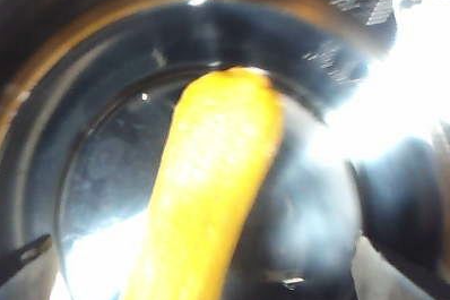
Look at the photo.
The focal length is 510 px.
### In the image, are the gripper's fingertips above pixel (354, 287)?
Yes.

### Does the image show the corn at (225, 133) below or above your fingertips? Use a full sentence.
The corn at (225, 133) appears above the fingertips in the image.

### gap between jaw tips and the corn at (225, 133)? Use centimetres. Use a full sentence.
Measured from the fingertips, the corn at (225, 133) is 4.6 centimeters away.

